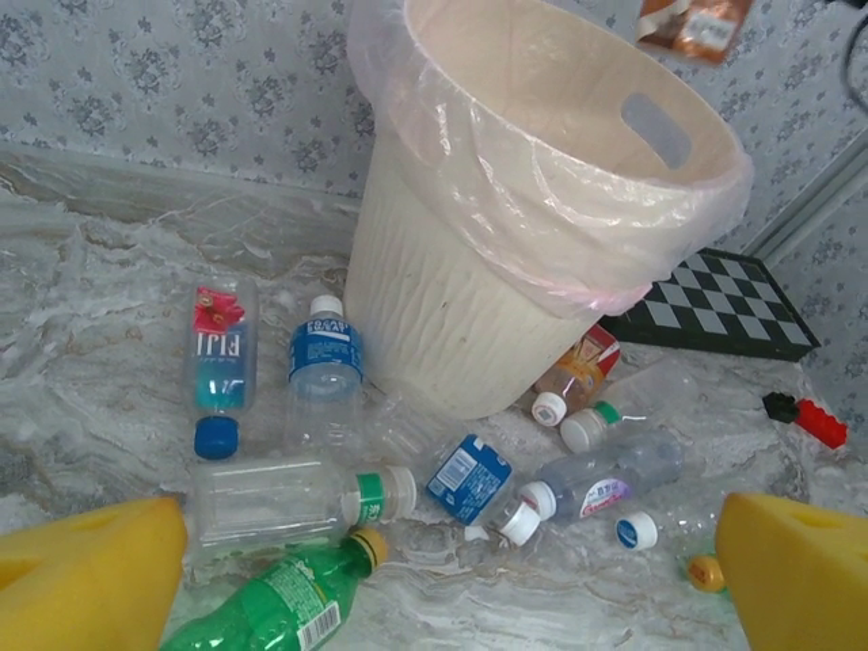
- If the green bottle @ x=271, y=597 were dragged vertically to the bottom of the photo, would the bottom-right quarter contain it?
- no
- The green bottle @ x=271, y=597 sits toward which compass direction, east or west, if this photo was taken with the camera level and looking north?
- west
